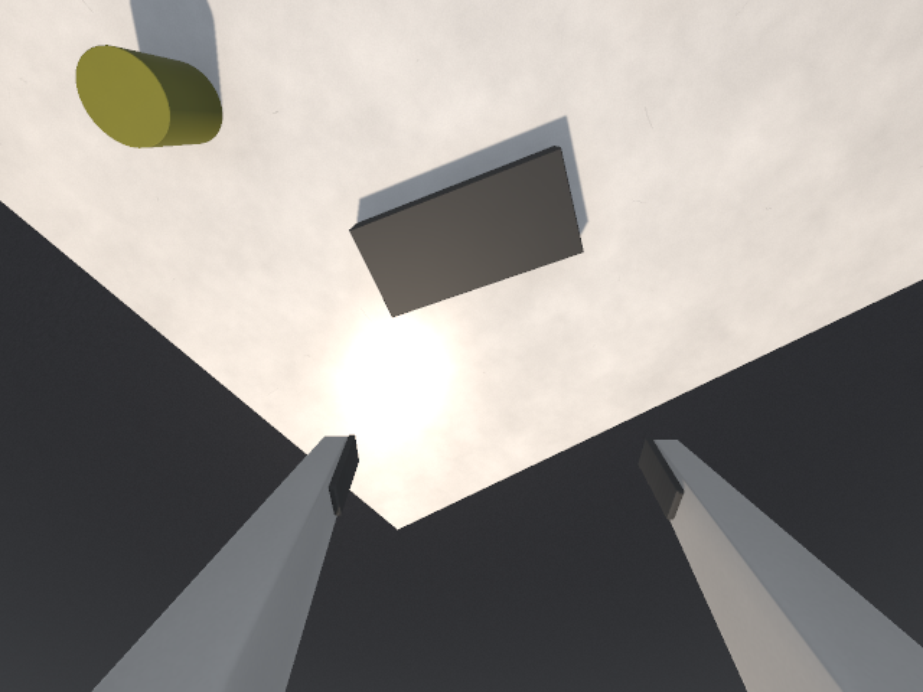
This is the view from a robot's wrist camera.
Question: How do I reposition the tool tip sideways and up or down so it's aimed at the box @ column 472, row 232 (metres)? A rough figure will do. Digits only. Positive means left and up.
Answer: 0.01, 0.02

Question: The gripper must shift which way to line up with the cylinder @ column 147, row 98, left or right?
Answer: left

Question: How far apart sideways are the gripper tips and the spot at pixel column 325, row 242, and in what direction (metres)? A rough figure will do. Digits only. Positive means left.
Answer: 0.12

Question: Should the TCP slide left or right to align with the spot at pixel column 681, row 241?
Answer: right

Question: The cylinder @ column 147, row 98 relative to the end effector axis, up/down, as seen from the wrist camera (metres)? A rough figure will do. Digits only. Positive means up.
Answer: 0.10

